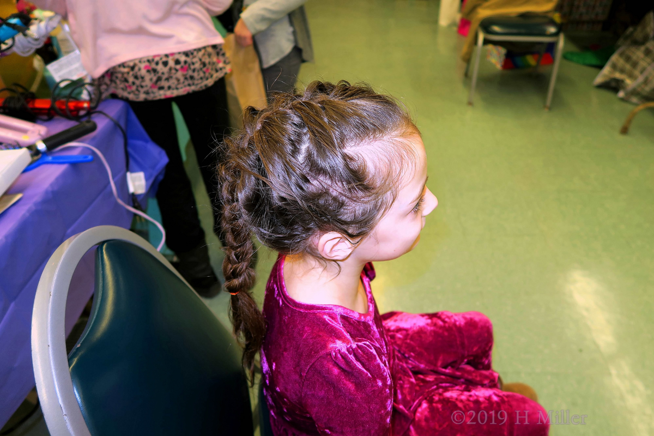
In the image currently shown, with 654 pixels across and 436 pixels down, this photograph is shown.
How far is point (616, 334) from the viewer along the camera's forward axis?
4.56 ft

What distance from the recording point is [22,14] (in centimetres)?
108

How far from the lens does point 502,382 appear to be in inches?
39.8

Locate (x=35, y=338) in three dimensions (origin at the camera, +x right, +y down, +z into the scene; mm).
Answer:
(-278, 115, 407)

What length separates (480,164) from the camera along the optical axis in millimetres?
2191

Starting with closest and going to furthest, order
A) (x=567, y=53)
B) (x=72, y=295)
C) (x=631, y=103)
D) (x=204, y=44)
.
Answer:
(x=72, y=295), (x=204, y=44), (x=631, y=103), (x=567, y=53)

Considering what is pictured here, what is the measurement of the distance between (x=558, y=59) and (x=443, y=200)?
1263mm

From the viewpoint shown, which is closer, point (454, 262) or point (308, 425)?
point (308, 425)

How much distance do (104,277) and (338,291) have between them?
35cm

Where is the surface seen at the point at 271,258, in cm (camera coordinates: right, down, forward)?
(-23, 16, 175)

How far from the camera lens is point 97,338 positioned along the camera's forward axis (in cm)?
48

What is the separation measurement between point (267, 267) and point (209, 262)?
229 millimetres

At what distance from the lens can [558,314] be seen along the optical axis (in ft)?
4.81

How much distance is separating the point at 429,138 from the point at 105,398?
222cm

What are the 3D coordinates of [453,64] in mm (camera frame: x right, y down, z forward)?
(949, -1153, 3188)

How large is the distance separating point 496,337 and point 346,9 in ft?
12.7

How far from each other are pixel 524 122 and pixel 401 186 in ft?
7.24

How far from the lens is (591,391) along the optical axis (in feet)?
4.11

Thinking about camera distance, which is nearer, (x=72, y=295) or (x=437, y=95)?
(x=72, y=295)

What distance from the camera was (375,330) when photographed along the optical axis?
0.75m

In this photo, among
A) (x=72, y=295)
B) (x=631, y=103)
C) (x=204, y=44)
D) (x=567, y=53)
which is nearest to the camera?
(x=72, y=295)

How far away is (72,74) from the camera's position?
1.25 metres

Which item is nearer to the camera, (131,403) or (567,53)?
(131,403)
